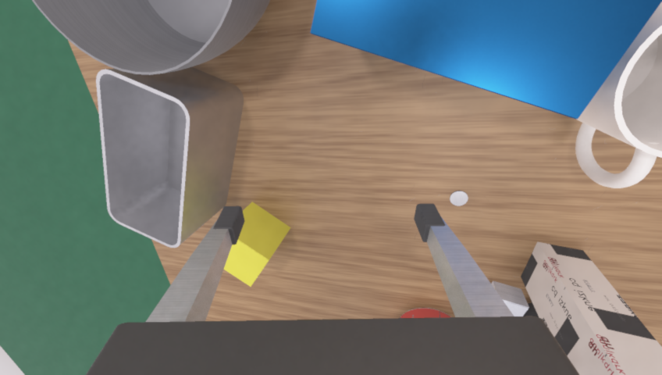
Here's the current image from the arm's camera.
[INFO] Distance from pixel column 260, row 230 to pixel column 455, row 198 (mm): 231 millimetres
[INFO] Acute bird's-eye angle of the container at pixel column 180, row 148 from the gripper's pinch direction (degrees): 71°
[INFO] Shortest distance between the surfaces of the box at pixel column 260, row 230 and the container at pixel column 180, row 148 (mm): 30 millimetres
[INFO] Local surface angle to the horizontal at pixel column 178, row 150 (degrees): 0°
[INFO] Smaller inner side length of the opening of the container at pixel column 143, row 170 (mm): 87 millimetres
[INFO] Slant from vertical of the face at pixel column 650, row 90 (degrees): 0°
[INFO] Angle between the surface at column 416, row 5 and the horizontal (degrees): 0°
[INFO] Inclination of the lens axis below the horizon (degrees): 60°
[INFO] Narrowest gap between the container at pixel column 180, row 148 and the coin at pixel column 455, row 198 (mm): 253 millimetres
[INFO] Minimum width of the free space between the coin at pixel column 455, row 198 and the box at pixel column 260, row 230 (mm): 203 millimetres
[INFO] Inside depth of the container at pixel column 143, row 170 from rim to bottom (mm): 88 millimetres
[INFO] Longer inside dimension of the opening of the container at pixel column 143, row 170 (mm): 169 millimetres
